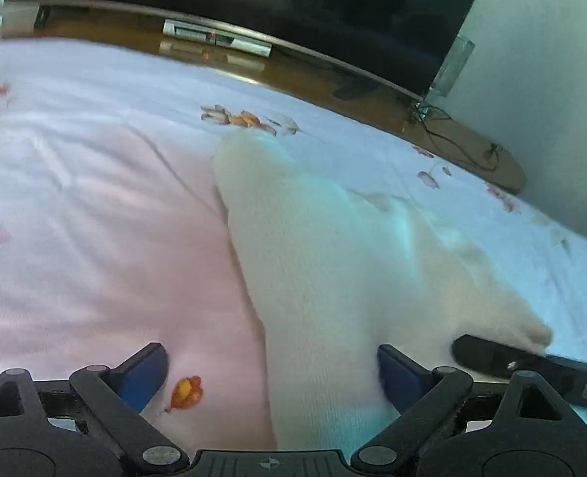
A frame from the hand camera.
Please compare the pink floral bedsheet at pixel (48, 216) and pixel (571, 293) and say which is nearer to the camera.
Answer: pink floral bedsheet at pixel (48, 216)
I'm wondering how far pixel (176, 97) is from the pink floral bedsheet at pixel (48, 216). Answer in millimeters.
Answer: 202
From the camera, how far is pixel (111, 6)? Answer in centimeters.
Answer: 64.2
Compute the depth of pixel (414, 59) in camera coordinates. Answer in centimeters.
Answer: 74.2
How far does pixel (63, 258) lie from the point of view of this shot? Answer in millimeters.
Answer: 194
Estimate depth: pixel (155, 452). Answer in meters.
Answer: 0.060
